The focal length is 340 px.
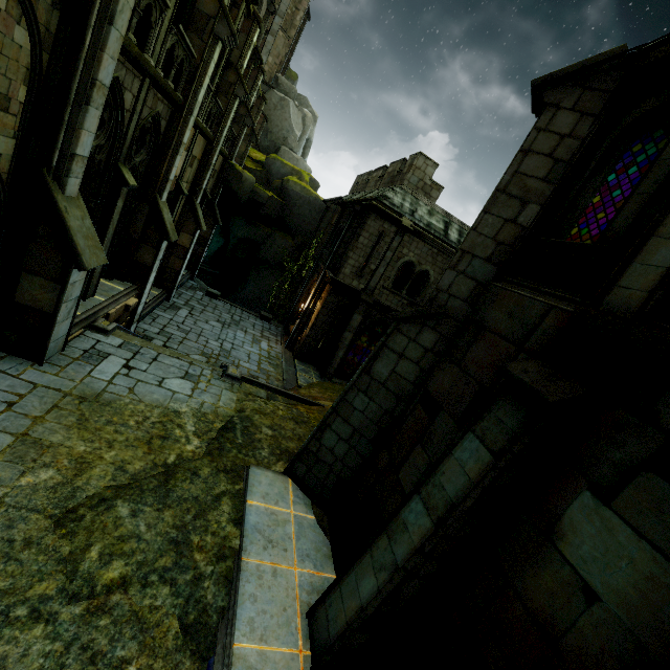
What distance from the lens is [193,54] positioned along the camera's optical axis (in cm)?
1012

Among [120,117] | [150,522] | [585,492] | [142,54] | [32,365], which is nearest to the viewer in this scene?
[585,492]

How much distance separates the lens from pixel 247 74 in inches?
722

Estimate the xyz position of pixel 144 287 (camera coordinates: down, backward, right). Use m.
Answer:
(-1.79, -12.55, -7.12)

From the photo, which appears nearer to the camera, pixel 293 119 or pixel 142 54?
pixel 142 54

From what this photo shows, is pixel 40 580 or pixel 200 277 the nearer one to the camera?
pixel 40 580

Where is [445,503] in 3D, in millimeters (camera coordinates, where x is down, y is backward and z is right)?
(1973, -3934, 1297)

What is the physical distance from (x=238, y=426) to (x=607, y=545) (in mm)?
7324

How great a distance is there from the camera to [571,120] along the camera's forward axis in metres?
5.04

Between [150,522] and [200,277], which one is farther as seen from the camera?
[200,277]

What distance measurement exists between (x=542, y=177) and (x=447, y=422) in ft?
13.3

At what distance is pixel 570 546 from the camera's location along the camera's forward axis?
3.07 m

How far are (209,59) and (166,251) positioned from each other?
9.63m

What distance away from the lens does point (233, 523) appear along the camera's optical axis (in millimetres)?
5840

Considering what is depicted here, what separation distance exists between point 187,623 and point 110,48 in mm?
9090

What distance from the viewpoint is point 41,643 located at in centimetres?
363

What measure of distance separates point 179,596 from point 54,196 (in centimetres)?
697

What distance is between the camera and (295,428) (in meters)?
9.24

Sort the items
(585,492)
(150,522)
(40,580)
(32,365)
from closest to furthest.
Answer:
(585,492) < (40,580) < (150,522) < (32,365)

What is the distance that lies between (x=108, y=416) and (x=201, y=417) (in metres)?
1.96

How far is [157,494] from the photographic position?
5711 millimetres

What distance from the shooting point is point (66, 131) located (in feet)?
19.4

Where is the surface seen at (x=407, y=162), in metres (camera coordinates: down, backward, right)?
(-9.80, -19.06, 4.14)
